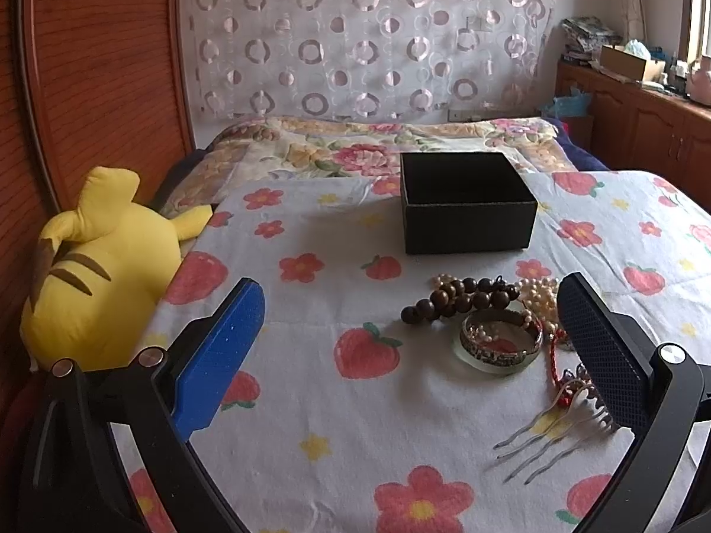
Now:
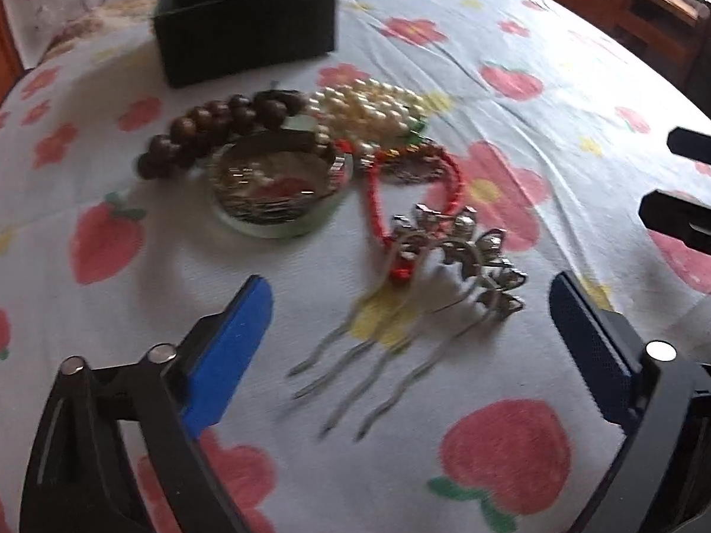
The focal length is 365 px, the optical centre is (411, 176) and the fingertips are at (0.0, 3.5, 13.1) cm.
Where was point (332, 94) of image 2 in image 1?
[530, 286]
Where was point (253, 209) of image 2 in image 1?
[490, 356]
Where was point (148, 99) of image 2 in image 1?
[388, 258]
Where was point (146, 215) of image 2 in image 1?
[401, 344]
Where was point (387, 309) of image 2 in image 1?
[553, 419]
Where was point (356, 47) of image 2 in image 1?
[539, 245]
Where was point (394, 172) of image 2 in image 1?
[565, 343]
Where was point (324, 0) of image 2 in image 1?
[528, 216]
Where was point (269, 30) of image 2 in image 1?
[486, 230]
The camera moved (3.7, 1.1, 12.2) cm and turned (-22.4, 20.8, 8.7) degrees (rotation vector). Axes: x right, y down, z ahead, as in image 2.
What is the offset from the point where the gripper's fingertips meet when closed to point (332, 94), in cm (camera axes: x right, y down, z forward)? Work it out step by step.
In image 1: (530, 286)
Lens distortion: too large to triangulate
Depth ≈ 20.3 cm
Right of the camera ≈ -4.6 cm
Down from the camera ≈ -4.8 cm
From the fingertips = (right, down, depth) - fingertips = (-4.6, -4.8, 20.3) - (0.0, 3.5, 13.1) = (-4.6, -8.3, 7.2) cm
Would the fingertips close on that exact spot? no
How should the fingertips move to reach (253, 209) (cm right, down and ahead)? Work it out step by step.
In image 1: (490, 356)
Lens distortion: too large to triangulate
Depth ≈ 12.8 cm
Right of the camera ≈ -6.0 cm
Down from the camera ≈ 1.2 cm
From the fingertips = (right, down, depth) - fingertips = (-6.0, 1.2, 12.8) - (0.0, 3.5, 13.1) = (-6.0, -2.3, -0.3) cm
Would the fingertips close on that exact spot? no
